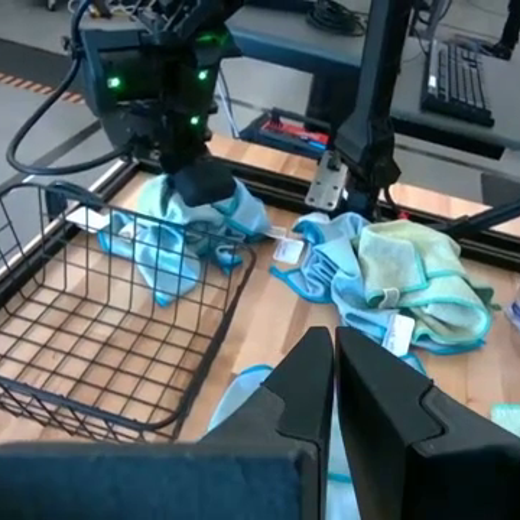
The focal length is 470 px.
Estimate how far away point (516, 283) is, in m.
0.710
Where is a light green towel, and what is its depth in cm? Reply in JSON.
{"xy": [418, 280], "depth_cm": 60.4}
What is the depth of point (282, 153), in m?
0.873
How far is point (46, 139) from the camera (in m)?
2.445
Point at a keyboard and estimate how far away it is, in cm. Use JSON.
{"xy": [452, 85], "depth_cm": 105.2}
